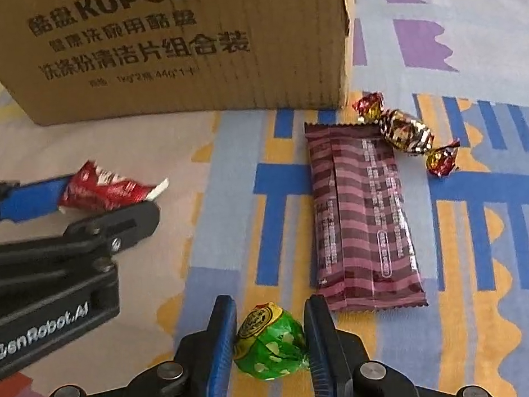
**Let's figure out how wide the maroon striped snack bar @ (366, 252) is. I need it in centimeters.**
3.9 centimeters

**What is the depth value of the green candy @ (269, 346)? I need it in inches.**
4.0 inches

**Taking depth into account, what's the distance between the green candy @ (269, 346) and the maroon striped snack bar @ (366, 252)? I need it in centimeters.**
6.0 centimeters

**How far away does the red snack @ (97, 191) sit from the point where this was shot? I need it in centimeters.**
15.7 centimeters

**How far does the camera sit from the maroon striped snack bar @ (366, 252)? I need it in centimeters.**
13.8 centimeters

